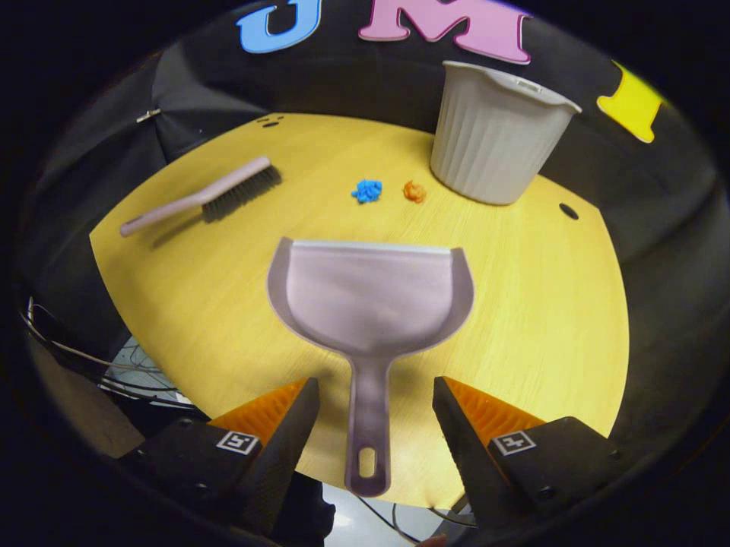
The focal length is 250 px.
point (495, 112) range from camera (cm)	21.3
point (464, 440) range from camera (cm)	7.6
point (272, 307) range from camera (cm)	21.0
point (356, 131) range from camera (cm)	55.0
